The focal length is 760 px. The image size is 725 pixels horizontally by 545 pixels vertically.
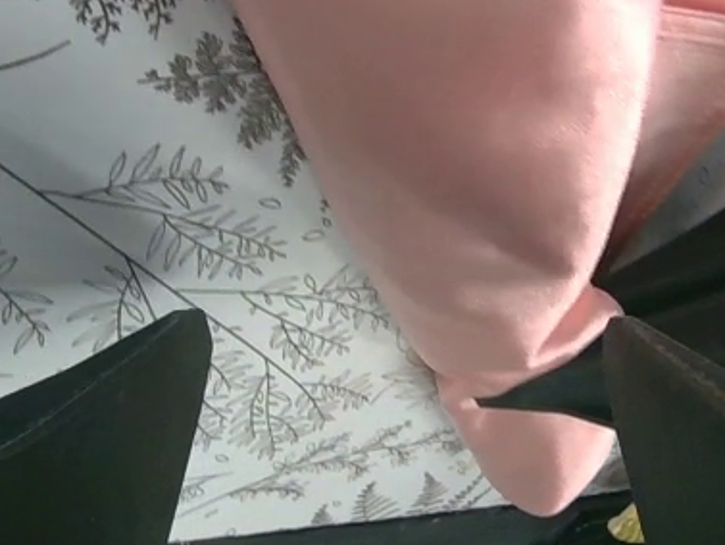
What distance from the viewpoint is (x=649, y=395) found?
0.392ft

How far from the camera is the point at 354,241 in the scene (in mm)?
162

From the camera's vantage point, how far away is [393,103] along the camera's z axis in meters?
0.122

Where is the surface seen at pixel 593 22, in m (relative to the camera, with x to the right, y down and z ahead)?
(0.033, -0.036, 0.105)

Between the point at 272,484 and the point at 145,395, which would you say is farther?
the point at 272,484

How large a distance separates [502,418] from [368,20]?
0.532 feet

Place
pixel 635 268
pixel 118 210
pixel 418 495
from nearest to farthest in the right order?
pixel 118 210 → pixel 635 268 → pixel 418 495

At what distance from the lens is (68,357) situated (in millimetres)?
165

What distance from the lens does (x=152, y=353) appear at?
0.123 meters

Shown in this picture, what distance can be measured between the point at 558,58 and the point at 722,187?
163 millimetres

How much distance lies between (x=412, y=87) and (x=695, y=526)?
0.249 feet

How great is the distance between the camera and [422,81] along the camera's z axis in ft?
0.384

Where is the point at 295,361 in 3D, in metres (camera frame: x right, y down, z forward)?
(-0.018, 0.023, 0.205)

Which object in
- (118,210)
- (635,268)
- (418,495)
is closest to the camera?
(118,210)

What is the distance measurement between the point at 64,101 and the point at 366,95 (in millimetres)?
48

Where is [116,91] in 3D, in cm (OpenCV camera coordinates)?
(-4.0, -2.9, 12.3)

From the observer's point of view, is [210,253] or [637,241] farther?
[637,241]

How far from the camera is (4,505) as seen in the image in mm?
80

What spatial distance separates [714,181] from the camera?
240 mm

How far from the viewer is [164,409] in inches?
5.04

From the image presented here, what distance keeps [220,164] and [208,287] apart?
35mm

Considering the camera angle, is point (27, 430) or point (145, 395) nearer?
point (27, 430)
